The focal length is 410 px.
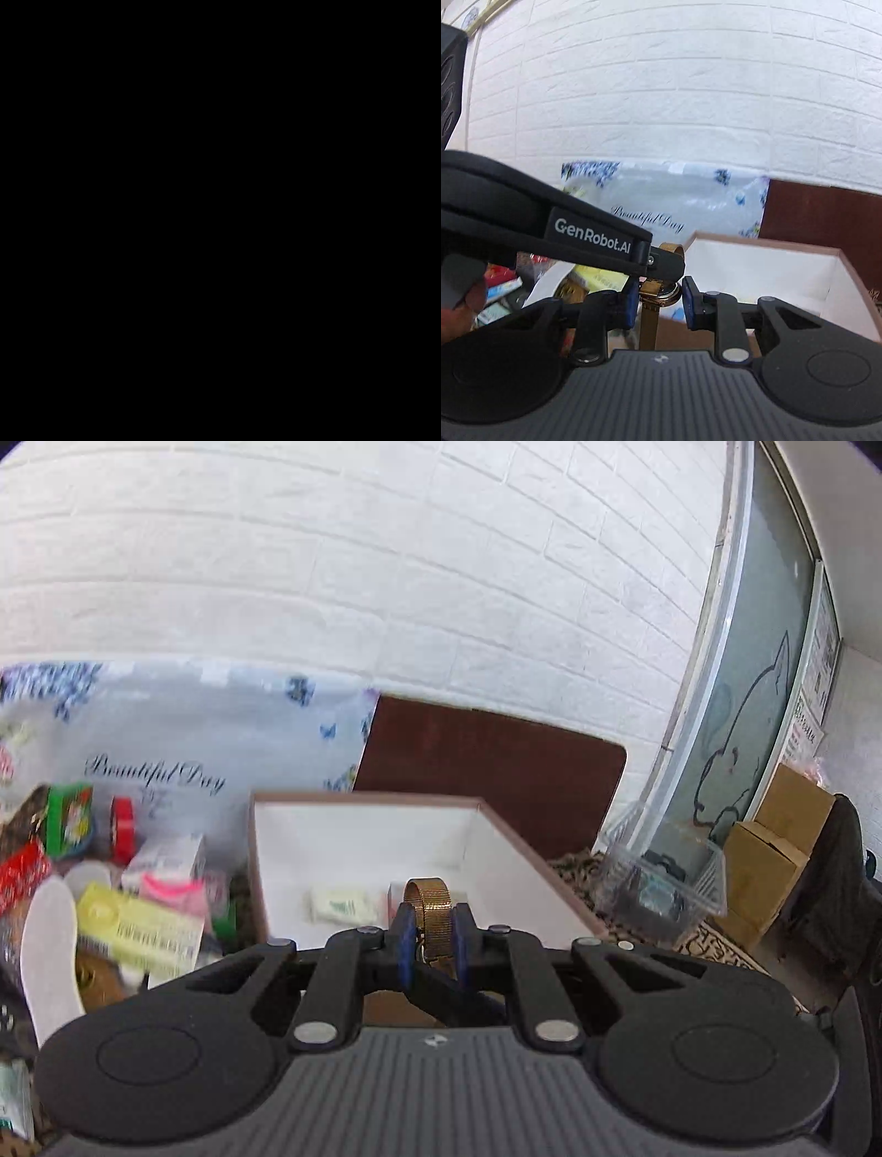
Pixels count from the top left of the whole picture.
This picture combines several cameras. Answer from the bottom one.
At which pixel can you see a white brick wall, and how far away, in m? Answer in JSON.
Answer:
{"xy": [442, 579], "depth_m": 0.437}

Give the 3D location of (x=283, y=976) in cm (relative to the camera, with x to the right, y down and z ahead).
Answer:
(-3.4, 3.6, 8.2)

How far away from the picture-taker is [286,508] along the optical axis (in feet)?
1.040

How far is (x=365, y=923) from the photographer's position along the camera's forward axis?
0.439 metres

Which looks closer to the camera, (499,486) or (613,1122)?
(613,1122)

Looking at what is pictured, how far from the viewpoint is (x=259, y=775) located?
42.2 centimetres

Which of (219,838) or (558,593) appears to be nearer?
(219,838)

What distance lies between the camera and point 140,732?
0.337 m

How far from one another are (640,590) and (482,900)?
59.7cm

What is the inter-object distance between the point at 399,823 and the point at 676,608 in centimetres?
69.6

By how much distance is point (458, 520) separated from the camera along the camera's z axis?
1.329ft

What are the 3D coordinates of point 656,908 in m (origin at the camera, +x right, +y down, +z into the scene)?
(0.344, 0.147, 0.558)

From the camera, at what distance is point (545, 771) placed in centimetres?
61.0

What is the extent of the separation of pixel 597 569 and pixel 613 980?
65.5 cm

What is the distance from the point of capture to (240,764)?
40.6 centimetres

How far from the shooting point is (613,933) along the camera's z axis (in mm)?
552

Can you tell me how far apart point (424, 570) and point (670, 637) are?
557 millimetres
